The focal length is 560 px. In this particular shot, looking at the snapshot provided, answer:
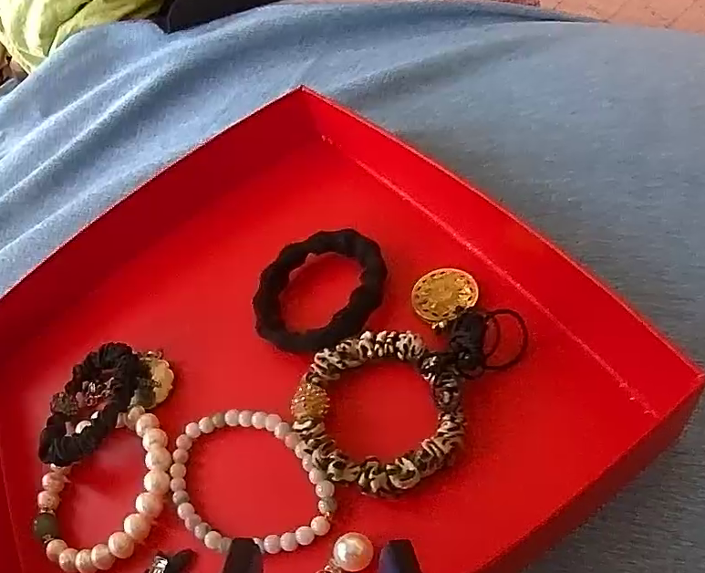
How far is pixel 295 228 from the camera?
25.9cm

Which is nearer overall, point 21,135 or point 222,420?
point 222,420

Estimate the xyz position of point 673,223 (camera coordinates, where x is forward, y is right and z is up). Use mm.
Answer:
(205, 132, 33)

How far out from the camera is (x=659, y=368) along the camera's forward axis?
14.2 cm

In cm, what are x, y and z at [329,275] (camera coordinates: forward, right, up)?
(23.3, -0.9, 0.5)

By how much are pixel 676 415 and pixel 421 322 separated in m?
0.099

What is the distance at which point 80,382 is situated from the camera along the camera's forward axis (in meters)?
0.228

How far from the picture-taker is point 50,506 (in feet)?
0.623

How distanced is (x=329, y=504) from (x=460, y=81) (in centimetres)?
25.4

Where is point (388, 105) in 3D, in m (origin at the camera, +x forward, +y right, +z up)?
(0.315, 0.021, 0.106)

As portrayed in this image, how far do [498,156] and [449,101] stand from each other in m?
0.062

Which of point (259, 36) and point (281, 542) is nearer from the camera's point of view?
point (281, 542)

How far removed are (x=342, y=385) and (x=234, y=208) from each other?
13.0 centimetres

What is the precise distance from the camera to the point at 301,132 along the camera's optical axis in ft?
0.970

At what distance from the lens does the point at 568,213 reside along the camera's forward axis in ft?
0.733

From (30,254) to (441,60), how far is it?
0.281 meters

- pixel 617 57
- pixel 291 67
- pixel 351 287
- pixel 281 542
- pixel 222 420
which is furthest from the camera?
pixel 291 67

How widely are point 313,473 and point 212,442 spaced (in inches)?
1.82

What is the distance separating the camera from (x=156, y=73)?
376 millimetres

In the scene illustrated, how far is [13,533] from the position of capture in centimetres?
19.1

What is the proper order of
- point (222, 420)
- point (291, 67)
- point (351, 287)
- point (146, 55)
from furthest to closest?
point (146, 55) → point (291, 67) → point (351, 287) → point (222, 420)

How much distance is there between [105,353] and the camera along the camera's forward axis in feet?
0.736

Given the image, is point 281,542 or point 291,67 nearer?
point 281,542
